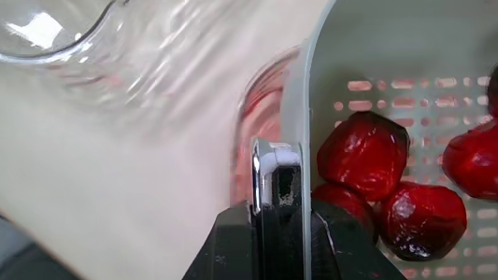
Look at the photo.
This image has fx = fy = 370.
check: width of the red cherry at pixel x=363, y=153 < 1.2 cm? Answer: no
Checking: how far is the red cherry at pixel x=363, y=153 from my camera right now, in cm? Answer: 12.5 cm
